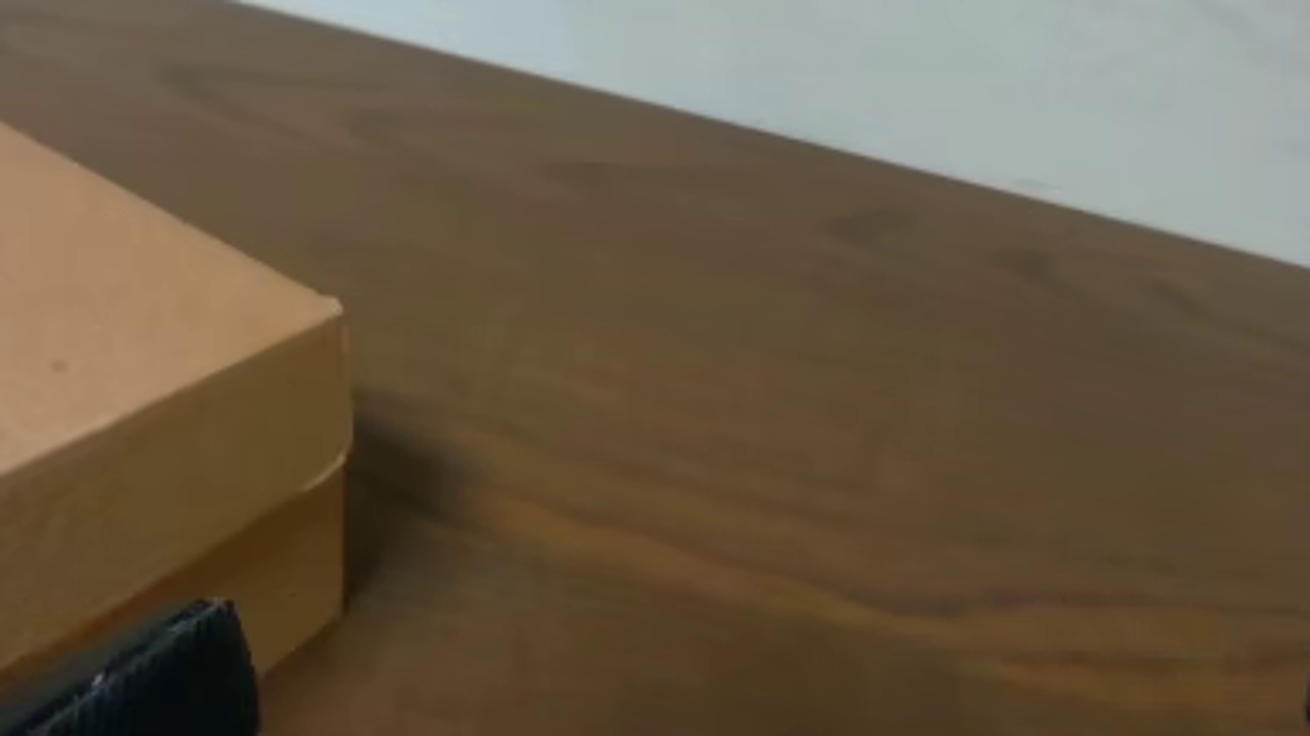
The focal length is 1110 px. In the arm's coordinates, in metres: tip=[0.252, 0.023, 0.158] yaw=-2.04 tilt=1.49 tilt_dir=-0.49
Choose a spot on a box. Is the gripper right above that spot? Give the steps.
Box: pixel (25, 415)
Where the gripper would land: below the image
Offset right in the image ~ -0.122 m
Offset up in the image ~ 0.087 m
Image right, in the arm's axes = (cos(yaw), sin(yaw)) = (cos(-2.04), sin(-2.04)) = (-0.452, -0.892)
Image up, in the arm's axes = (-sin(yaw), cos(yaw)) = (0.892, -0.452)
Move = offset right * image right + offset up * image up = -0.122 * (-0.452, -0.892) + 0.087 * (0.892, -0.452) = (0.133, 0.070) m
Target = tip + move = (0.252, 0.023) + (0.133, 0.070) = (0.385, 0.093) m
Distance to move = sqrt(0.133**2 + 0.070**2) = 0.150 m
Lined up (within 0.02 m)? 0.150 >= 0.02, so no
